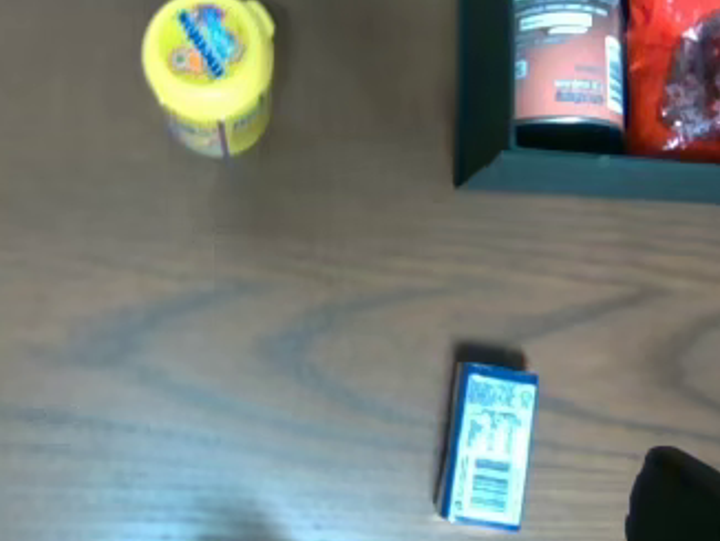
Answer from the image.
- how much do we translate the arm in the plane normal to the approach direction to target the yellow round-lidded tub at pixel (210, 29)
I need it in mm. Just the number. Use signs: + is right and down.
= [-36, -15]
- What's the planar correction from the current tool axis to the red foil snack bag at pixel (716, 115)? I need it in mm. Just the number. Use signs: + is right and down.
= [213, 35]
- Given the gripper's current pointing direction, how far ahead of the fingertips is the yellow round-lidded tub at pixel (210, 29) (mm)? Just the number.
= 238
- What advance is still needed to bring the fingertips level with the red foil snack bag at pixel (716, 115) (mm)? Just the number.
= 279
